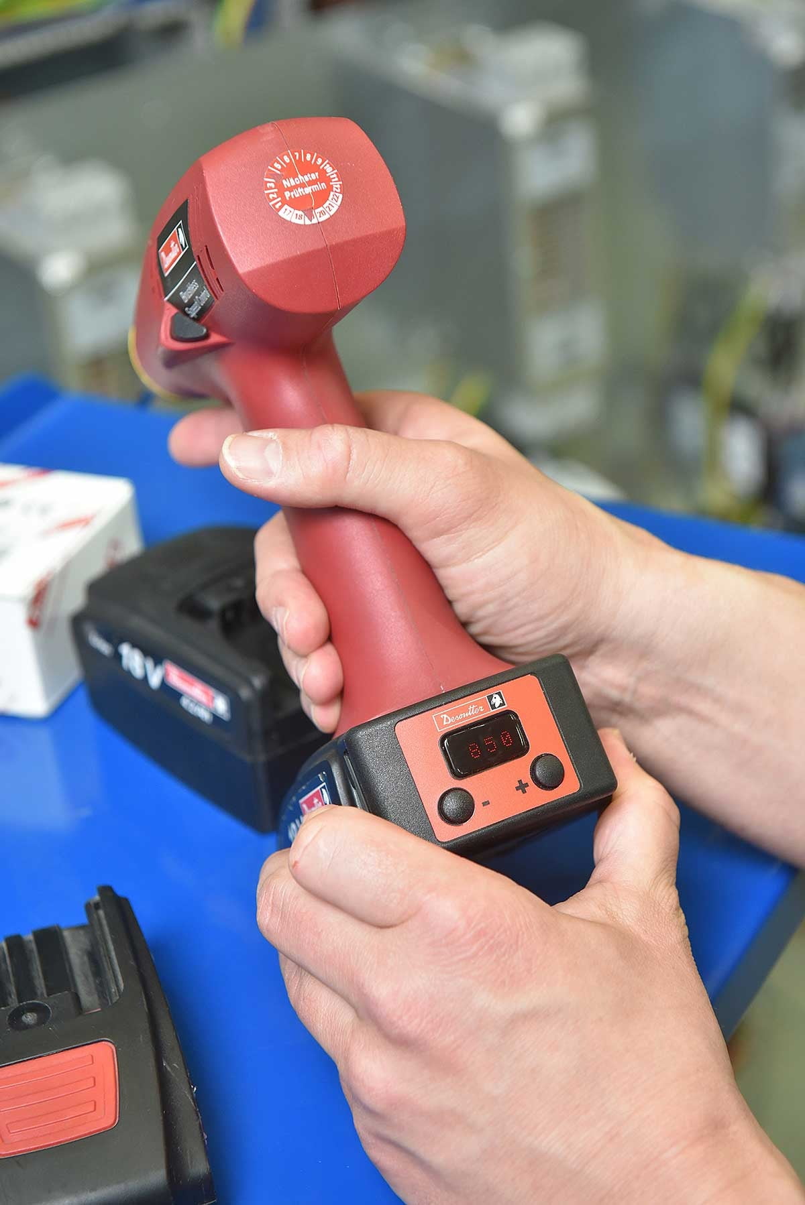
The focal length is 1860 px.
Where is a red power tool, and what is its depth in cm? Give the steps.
Location: (367, 575)
Edge pixels: (222, 147), (488, 846)
Apparent size = sqrt((488 - 222)**2 + (846 - 147)**2) = 748 px
Real size ~ 21.2 cm
Distance from the camera = focal length * real size / apparent size = 1860 * 21.2 / 748 = 52.7 cm
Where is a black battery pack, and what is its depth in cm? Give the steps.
Location: (198, 671)
Edge pixels: (137, 555), (273, 828)
Apparent size = sqrt((273 - 137)**2 + (828 - 555)**2) = 305 px
Real size ~ 10.0 cm
Distance from the camera = focal length * real size / apparent size = 1860 * 10.0 / 305 = 61.0 cm
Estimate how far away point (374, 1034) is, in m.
0.47
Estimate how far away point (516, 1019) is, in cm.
45.6
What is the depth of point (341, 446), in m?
0.54
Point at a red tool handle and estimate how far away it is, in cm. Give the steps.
Location: (357, 549)
Edge pixels: (263, 347), (426, 698)
Apparent size = sqrt((426 - 263)**2 + (698 - 347)**2) = 387 px
Real size ~ 11.5 cm
Distance from the camera = focal length * real size / apparent size = 1860 * 11.5 / 387 = 55.3 cm
